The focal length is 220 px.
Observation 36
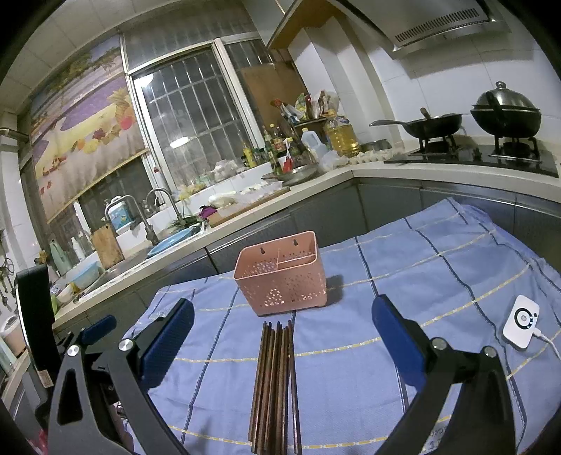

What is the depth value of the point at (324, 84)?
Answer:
Roughly 1130 millimetres.
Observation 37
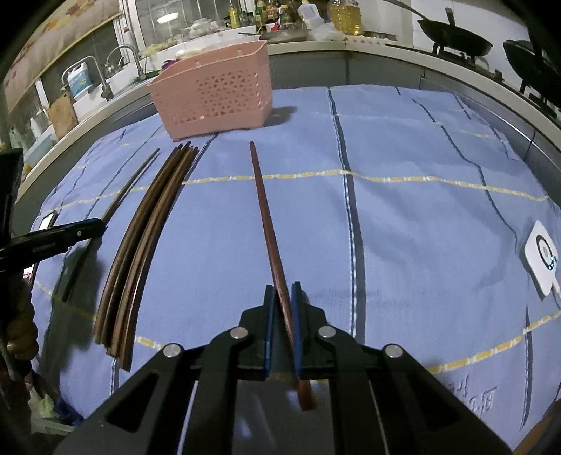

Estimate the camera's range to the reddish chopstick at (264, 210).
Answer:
Around 164 millimetres.
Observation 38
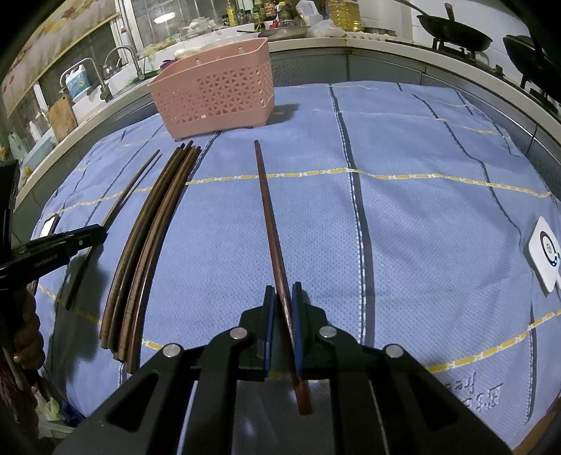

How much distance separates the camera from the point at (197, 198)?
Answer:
Looks like 188 millimetres.
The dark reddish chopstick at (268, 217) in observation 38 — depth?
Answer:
About 159 millimetres.
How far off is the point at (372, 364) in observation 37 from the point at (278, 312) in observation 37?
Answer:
The distance is about 63 millimetres.
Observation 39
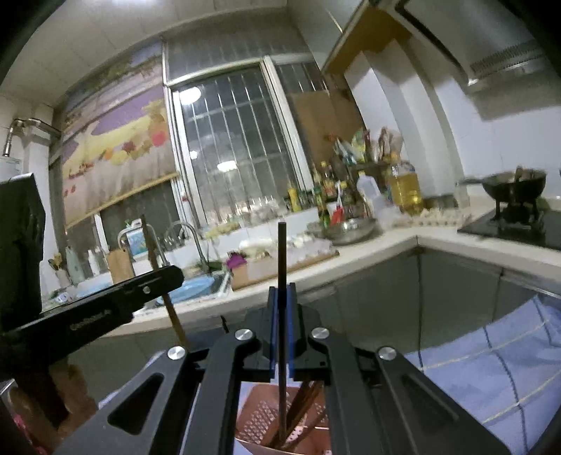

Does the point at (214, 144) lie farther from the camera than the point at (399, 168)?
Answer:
Yes.
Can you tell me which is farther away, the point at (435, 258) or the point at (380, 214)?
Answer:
It would be the point at (380, 214).
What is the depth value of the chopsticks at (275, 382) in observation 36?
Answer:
Maybe 276 millimetres.
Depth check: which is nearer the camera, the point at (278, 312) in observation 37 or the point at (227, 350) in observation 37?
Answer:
The point at (227, 350) in observation 37 is the nearer one.
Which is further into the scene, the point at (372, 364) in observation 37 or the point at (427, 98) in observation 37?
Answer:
I'd go with the point at (427, 98) in observation 37.
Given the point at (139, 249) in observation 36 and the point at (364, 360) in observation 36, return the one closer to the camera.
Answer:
The point at (364, 360) in observation 36 is nearer the lens.
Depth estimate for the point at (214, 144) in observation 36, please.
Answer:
Around 1429 millimetres.
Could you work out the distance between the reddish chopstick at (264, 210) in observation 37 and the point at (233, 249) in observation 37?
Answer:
Looks like 39 millimetres.
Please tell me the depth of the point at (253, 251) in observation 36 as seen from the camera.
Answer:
Somewhere near 464 millimetres.
